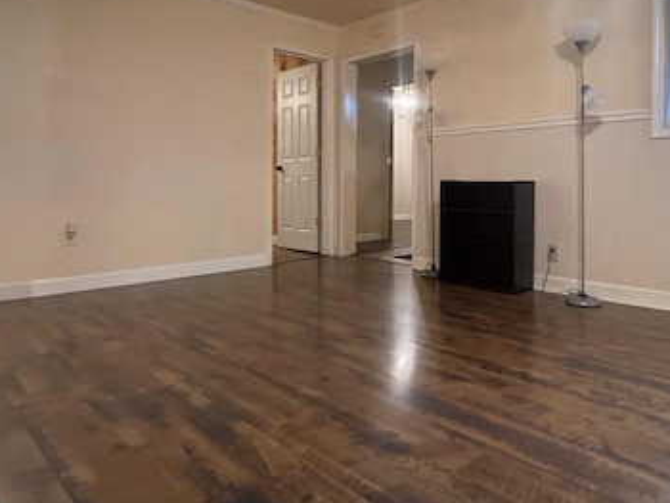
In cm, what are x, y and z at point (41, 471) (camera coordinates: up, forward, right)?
(-60, 156, -82)

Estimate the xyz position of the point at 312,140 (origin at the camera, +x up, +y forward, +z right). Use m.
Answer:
(1.27, 5.67, -0.24)

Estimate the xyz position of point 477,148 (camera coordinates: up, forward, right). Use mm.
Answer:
(905, 4301, 1217)

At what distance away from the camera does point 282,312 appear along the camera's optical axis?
10.8ft

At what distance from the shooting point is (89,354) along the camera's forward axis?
2.54 metres

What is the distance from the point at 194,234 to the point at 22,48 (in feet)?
6.19

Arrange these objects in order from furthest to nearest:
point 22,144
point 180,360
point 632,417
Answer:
point 22,144, point 180,360, point 632,417

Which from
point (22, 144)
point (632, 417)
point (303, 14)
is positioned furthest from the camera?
point (303, 14)

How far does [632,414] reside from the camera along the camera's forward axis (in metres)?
1.87

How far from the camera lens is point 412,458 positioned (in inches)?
63.0

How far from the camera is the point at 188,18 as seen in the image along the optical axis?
4.26m

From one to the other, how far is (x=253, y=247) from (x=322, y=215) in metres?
1.11

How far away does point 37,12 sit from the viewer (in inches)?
138

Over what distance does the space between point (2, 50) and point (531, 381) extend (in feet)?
12.5

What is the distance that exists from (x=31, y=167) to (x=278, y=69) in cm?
359

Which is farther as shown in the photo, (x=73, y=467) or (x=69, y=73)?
(x=69, y=73)

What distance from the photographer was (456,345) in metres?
2.64

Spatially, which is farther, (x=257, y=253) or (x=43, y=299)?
(x=257, y=253)

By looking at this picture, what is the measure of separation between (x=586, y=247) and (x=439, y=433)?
2508 mm

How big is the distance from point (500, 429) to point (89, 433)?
4.37 feet

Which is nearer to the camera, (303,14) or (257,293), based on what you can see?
(257,293)

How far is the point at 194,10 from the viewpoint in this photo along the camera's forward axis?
4281mm

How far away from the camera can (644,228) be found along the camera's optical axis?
3392 millimetres
